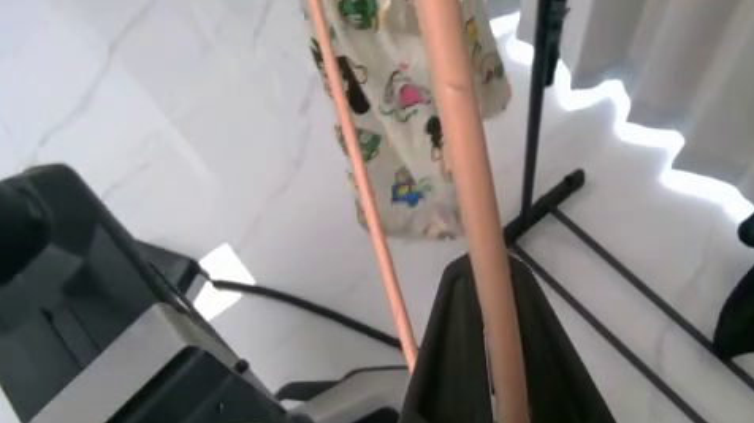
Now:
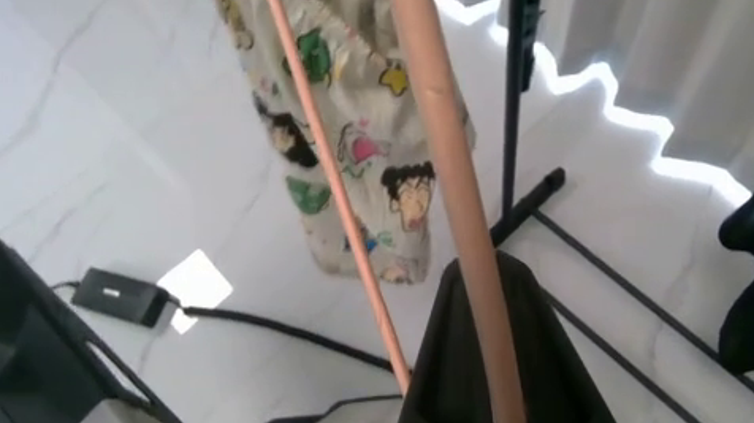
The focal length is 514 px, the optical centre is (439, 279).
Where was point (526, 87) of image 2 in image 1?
[550, 83]
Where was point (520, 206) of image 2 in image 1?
[539, 204]
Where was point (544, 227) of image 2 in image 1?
[561, 224]
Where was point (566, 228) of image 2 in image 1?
[583, 227]
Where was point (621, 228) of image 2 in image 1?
[636, 230]
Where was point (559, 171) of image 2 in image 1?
[579, 172]
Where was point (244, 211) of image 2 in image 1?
[276, 195]
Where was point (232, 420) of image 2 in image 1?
hidden
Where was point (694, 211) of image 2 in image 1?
[709, 217]
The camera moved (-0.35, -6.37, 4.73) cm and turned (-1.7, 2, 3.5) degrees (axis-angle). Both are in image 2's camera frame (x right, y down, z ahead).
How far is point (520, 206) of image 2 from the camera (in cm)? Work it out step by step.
Match in image 1: (539, 204)
Lens distortion: small
Corrected for the turn = (539, 204) rotated by (1.7, -2, -3.5) degrees = (516, 183)
Disparity in y = 183 - 206 = -23 px
Pixels from centre = 183 - 279 = -96 px
Depth = (focal length × move down - pixels from centre × move ahead) / disparity = (514 × (-6.37) - (-96) × 4.73) / (-23) = (-3274.18 - (-454.08)) / (-23) = -2820.1 / (-23) = 122.6 cm
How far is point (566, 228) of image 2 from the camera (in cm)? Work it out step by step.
Match in image 1: (583, 227)
Lens distortion: small
Corrected for the turn = (583, 227) rotated by (1.7, -2, -3.5) degrees = (560, 204)
Disparity in y = 204 - 228 = -24 px
Pixels from centre = 204 - 279 = -75 px
Depth = (focal length × move down - pixels from centre × move ahead) / disparity = (514 × (-6.37) - (-75) × 4.73) / (-24) = (-3274.18 - (-354.75)) / (-24) = -2919.43 / (-24) = 121.6 cm
